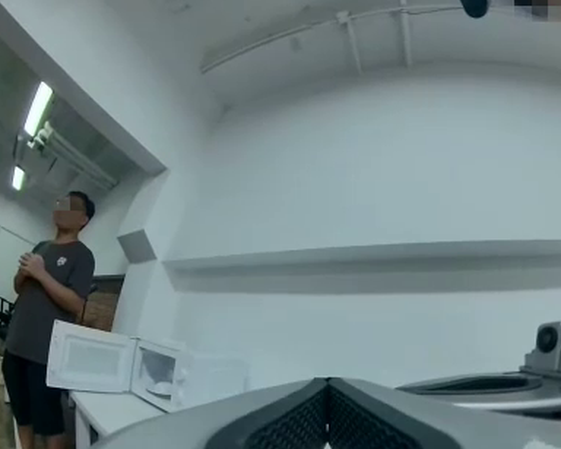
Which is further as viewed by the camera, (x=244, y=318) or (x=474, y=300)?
(x=244, y=318)

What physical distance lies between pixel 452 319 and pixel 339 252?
53.8 centimetres

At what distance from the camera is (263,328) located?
985 millimetres

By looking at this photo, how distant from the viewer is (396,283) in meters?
0.806

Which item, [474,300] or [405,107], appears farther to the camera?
[405,107]

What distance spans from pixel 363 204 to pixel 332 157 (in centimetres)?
37.9

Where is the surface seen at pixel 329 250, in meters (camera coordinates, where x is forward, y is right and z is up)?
(0.893, 0.200, -0.106)

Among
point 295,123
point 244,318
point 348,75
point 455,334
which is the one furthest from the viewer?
point 348,75

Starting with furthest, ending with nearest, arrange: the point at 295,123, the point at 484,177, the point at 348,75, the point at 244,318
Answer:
the point at 348,75 → the point at 295,123 → the point at 244,318 → the point at 484,177

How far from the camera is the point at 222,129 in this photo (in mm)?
2045

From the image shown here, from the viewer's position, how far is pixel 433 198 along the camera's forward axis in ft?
2.548

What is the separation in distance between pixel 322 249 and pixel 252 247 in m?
0.349

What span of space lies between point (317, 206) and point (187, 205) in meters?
0.999

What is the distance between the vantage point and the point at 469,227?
64.1 cm

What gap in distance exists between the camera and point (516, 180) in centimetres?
63.3

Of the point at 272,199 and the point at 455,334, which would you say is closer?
the point at 455,334

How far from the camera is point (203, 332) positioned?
44.97 inches

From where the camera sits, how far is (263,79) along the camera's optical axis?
1995mm

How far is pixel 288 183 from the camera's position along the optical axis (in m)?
1.197

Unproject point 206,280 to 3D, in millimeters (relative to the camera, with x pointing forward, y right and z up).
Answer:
(1339, -462, -327)

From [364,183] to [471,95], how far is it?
1024 mm

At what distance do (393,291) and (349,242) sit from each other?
0.927 feet

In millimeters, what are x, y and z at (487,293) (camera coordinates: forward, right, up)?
(597, 805, -238)
